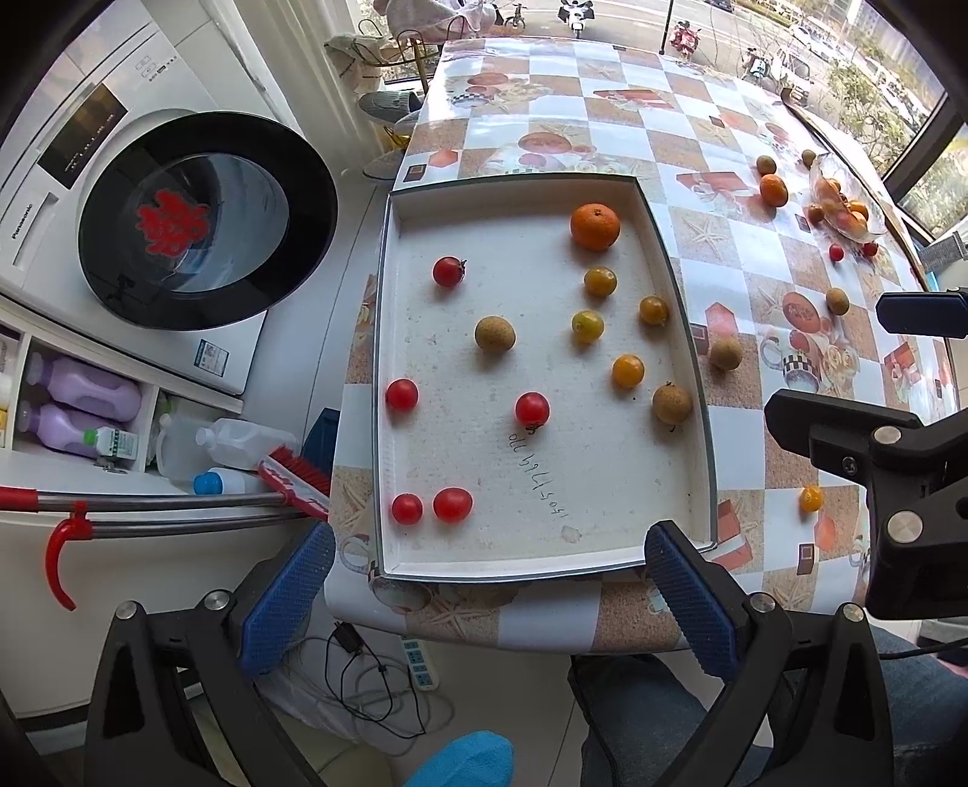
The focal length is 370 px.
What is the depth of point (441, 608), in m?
0.228
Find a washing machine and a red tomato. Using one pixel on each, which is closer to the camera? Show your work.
Washing machine: at (223, 211), depth ≈ 62.3 cm
Red tomato: at (452, 503), depth ≈ 22.2 cm
Comparison: 22.2 < 62.3
Closer to the camera: red tomato
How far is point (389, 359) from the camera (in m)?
0.258
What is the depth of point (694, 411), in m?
0.219
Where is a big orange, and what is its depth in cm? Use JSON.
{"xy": [596, 225], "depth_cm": 24.3}
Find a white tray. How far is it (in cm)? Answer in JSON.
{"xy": [620, 474], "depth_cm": 23.4}
